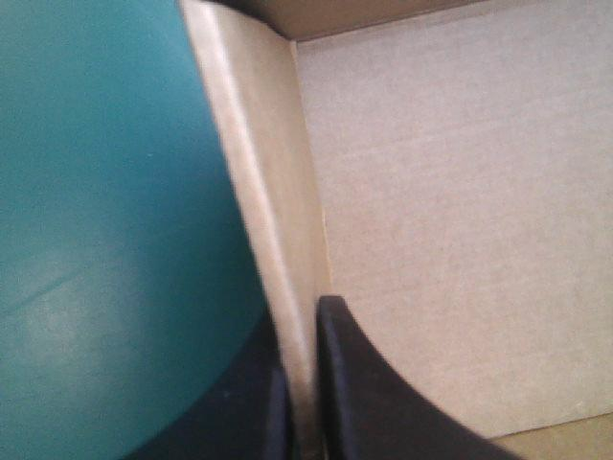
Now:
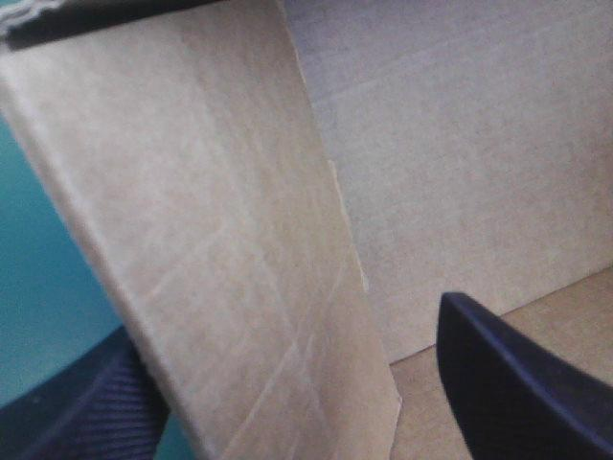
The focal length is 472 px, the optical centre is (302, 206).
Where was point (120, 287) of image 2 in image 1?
moved
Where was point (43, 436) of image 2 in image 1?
on the gripper
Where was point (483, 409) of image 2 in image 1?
on the gripper
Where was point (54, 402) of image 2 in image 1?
on the gripper
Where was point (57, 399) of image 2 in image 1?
on the gripper
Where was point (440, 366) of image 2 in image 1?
on the gripper
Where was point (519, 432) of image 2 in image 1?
on the gripper
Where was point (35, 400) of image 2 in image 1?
on the gripper
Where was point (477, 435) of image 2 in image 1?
on the gripper
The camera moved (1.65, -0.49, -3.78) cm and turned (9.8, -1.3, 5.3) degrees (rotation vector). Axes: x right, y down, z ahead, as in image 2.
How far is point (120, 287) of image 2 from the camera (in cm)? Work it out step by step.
Same point in image 1: it moved, so can't triangulate
Estimated depth ~ 8.6 cm
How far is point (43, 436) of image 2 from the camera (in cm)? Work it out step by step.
Same point in image 1: it moves with the camera, so can't triangulate
Estimated depth ~ 6.5 cm
